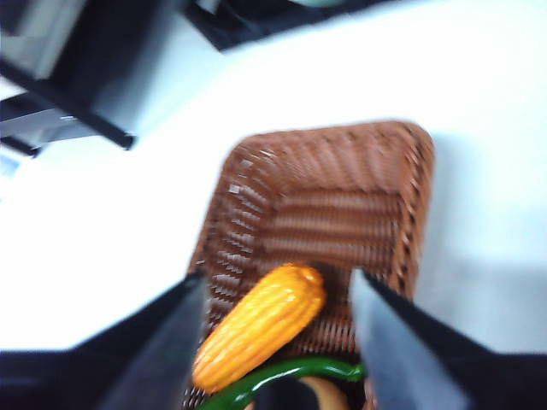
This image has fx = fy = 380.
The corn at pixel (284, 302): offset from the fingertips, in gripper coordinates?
0.1 inches right; 3.7 inches down; 5.0 inches forward

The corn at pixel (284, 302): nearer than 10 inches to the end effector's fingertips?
yes

